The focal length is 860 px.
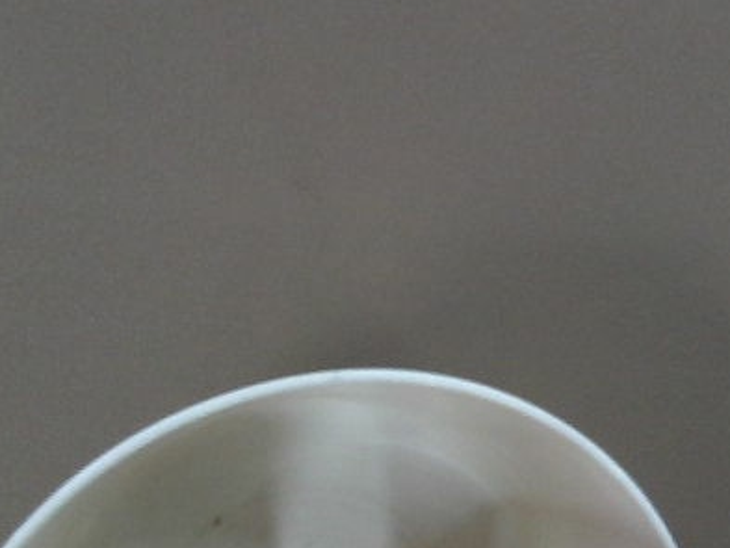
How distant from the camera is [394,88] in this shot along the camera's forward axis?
0.629 ft

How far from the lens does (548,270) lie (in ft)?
0.61

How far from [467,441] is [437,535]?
0.071 ft

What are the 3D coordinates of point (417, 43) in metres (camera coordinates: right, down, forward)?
(0.012, -0.050, 0.193)

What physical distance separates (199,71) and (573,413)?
0.359ft

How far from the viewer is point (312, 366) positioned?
0.18 m

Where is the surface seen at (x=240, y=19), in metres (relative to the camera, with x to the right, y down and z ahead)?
(-0.027, -0.055, 0.194)

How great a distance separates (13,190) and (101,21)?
4.1 centimetres

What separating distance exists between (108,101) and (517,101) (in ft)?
0.29

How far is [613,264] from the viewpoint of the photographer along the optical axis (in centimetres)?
18.6

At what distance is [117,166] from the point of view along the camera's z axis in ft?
0.62

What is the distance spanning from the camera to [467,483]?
17.0 centimetres

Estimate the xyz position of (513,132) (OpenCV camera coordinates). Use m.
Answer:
(0.033, -0.031, 0.190)

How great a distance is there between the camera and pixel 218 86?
192 mm

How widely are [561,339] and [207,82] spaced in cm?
9.5

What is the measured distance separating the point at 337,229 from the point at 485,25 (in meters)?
0.06

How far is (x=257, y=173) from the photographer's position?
0.622 feet

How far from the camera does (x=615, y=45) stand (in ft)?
0.63
